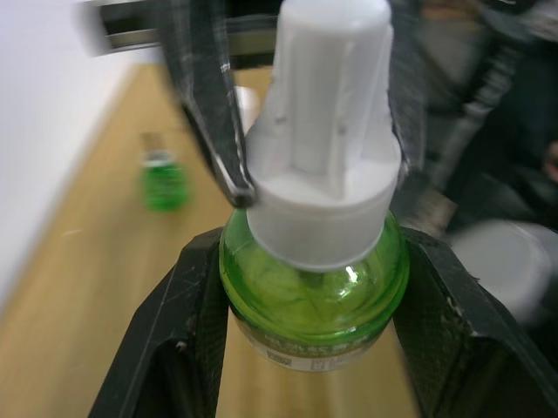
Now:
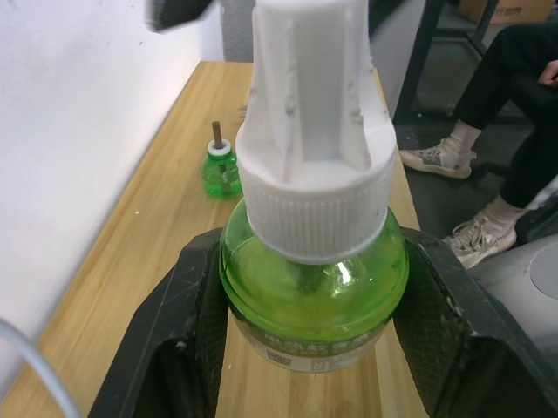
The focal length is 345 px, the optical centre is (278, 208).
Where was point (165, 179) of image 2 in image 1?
[98, 195]
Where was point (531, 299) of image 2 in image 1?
hidden
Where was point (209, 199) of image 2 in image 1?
[147, 213]
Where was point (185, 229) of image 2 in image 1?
[123, 246]
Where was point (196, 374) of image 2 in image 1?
on the gripper
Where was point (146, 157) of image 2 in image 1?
[75, 171]
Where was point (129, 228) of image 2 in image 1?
[60, 251]
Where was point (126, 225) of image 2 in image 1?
[57, 247]
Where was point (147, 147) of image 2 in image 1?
[76, 161]
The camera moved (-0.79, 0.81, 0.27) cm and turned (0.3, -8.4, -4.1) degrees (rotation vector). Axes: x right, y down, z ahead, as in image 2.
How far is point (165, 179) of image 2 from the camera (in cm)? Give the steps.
Match in image 1: (98, 195)
Lens distortion: small
Without the rotation = (98, 195) rotated by (-0.3, 8.4, 4.1) degrees = (159, 187)
Disparity in y = 187 - 179 = 8 px, too small to triangulate
Depth by eye: about 37.8 cm
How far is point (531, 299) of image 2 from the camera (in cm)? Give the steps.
Match in image 1: hidden, so can't triangulate
Depth by eye: about 27.8 cm
